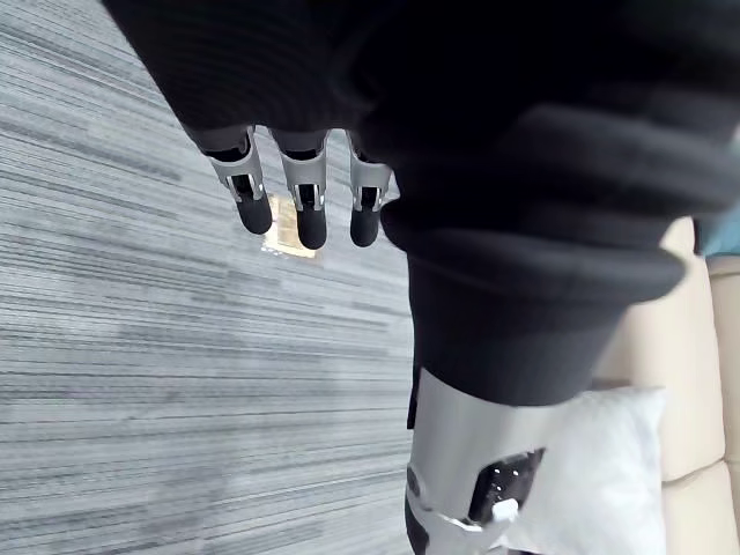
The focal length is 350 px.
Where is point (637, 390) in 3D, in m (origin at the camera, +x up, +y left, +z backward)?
(-0.216, -0.548, -0.745)

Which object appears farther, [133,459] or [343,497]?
[343,497]

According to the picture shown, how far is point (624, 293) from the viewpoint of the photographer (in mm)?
57

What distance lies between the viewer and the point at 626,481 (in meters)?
0.710

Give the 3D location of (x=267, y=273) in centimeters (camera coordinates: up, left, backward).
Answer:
(2.6, 19.3, -61.1)

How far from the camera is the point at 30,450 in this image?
16.27 inches

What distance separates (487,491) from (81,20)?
0.727m

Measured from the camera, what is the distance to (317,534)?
621 millimetres

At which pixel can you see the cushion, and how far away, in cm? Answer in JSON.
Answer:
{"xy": [601, 473], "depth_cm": 72.0}

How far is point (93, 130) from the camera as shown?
479mm

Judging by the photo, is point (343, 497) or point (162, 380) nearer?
point (162, 380)

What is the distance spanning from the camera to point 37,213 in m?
0.439

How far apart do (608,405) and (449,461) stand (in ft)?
2.788

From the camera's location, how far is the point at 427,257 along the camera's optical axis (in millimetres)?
60

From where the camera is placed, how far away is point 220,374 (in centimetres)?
55.1

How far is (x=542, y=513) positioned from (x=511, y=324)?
0.934 m

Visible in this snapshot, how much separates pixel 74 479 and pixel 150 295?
24.3cm
